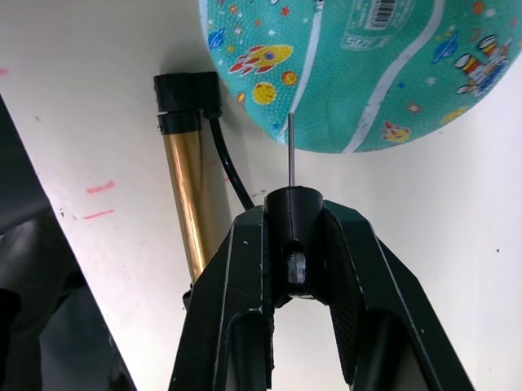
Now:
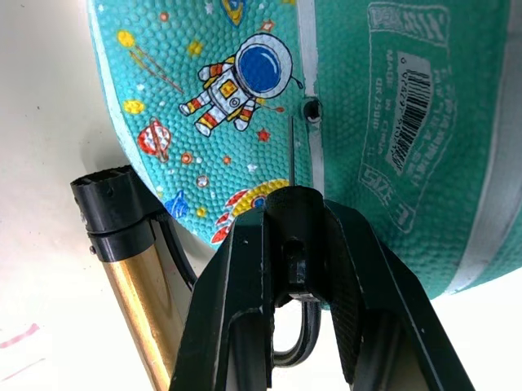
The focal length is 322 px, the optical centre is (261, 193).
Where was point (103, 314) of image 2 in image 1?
[156, 185]
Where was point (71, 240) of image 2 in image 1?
[143, 124]
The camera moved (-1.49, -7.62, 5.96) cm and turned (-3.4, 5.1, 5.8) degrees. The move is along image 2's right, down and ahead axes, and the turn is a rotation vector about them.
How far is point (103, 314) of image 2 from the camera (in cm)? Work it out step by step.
In image 1: (156, 185)
Lens distortion: small
Corrected for the turn = (156, 185) rotated by (3.4, -5.1, -5.8) degrees = (122, 178)
Disparity in y = 178 − 314 = -136 px
Pixels from centre = 178 − 193 = -15 px
Depth = (focal length × move down − pixels from centre × move ahead) ÷ disparity = (322 × (-7.62) − (-15) × 5.96) ÷ (-136) = (-2453.64 − (-89.4)) ÷ (-136) = -2364.24 ÷ (-136) = 17.4 cm
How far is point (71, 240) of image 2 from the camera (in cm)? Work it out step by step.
In image 1: (143, 124)
Lens distortion: small
Corrected for the turn = (143, 124) rotated by (3.4, -5.1, -5.8) degrees = (100, 115)
Disparity in y = 115 − 240 = -125 px
Pixels from centre = 115 − 193 = -78 px
Depth = (focal length × move down − pixels from centre × move ahead) ÷ disparity = (322 × (-7.62) − (-78) × 5.96) ÷ (-125) = (-2453.64 − (-464.88)) ÷ (-125) = -1988.76 ÷ (-125) = 15.9 cm
